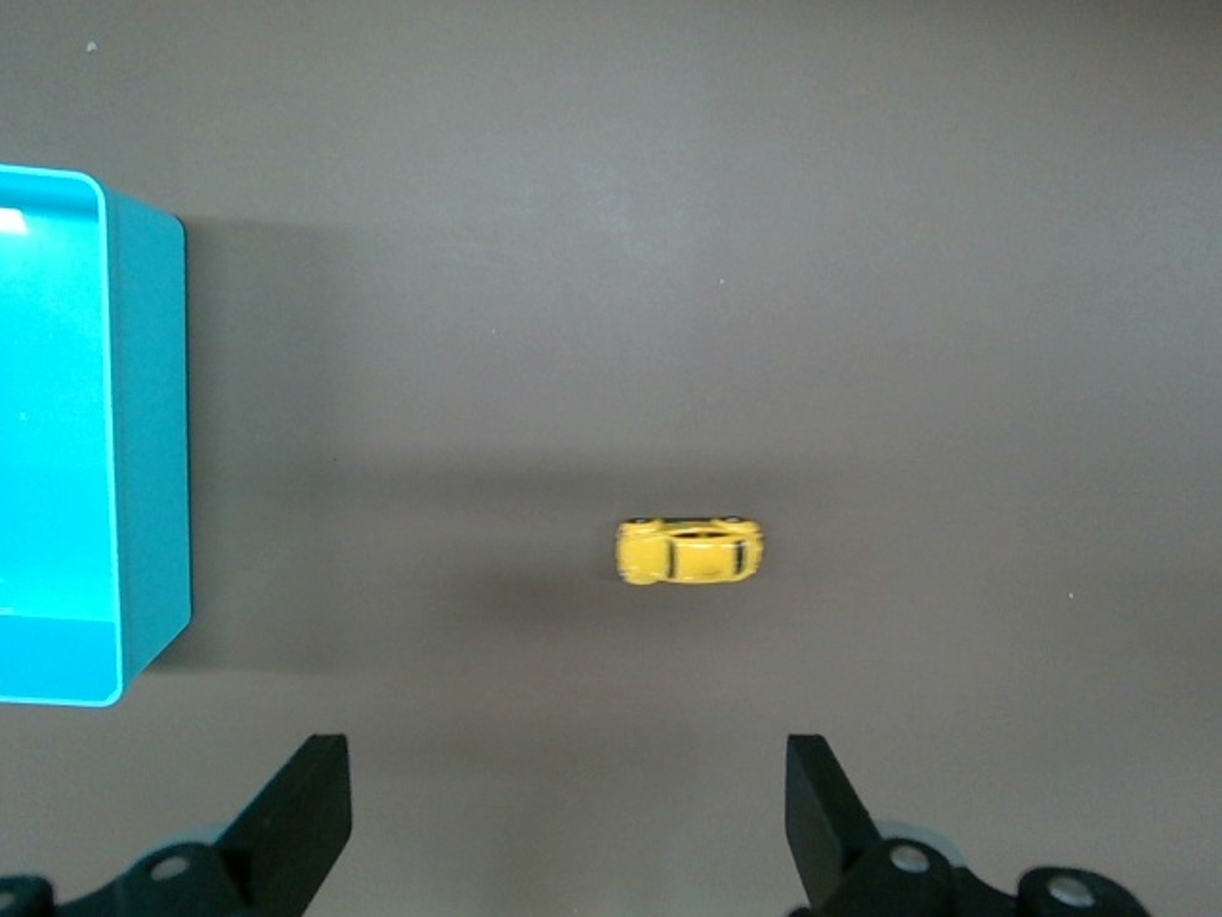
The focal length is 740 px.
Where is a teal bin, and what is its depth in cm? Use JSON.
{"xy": [125, 405], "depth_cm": 44.0}
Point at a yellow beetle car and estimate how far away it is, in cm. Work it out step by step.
Position in the image: (694, 553)
Opposite edges: (617, 552), (760, 549)
Size in the image = √((760 - 617)² + (552 - 549)²) = 143 px
True size ≈ 10.3 cm
Distance from the camera = focal length · true size / size in the image = 740 · 10.3 / 143 = 53.3 cm
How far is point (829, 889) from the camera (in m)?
0.120
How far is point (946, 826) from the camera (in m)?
0.623
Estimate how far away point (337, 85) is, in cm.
49.1
